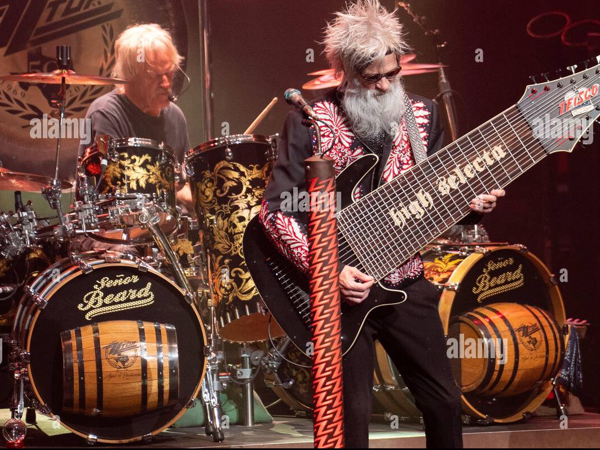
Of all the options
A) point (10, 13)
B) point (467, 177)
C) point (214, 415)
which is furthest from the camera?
point (10, 13)

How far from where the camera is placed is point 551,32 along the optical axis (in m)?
6.72

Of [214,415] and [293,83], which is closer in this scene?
[214,415]

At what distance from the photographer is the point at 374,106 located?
339 cm

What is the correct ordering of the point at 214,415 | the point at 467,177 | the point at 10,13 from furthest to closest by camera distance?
the point at 10,13
the point at 214,415
the point at 467,177

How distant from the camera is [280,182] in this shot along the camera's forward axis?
11.2ft

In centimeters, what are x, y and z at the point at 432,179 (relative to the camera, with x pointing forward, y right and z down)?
(345, 53, -18)

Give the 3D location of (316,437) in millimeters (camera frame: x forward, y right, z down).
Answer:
(2536, 48, 629)

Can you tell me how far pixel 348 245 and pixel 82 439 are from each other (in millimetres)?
2701

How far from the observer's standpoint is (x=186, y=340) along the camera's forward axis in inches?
205

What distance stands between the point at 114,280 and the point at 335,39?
2.28 m

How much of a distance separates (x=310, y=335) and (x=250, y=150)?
2.28 m

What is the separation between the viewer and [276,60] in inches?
276

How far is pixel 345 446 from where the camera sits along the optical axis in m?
3.21

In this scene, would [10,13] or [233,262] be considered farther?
[10,13]

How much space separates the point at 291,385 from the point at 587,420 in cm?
206

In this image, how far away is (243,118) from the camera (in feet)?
23.1

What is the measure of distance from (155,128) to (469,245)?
290 cm

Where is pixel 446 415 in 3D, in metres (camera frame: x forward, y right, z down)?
(3.28, 0.56, 0.73)

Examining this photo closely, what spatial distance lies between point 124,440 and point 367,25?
2.89 meters

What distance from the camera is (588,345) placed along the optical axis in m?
6.62

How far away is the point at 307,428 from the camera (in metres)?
5.58

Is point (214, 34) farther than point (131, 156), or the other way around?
point (214, 34)
